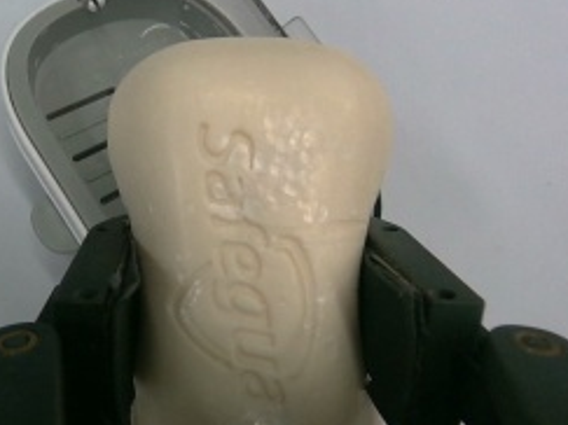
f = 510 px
Along the viewing direction, how far away is the point at (x=246, y=344)? Somewhere near 3.0 in.
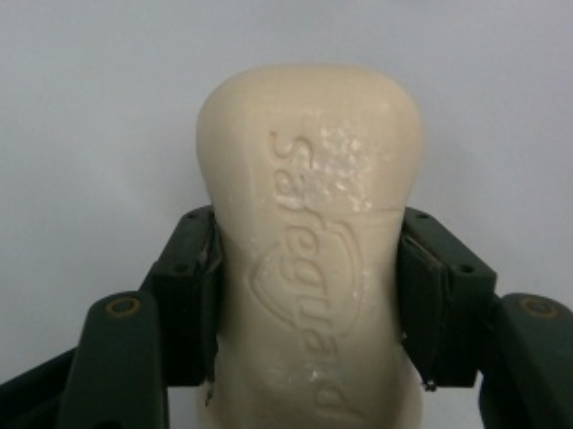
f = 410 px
Along the viewing direction, how far away is the point at (x=432, y=10)? Somewhere near 6.8 in.
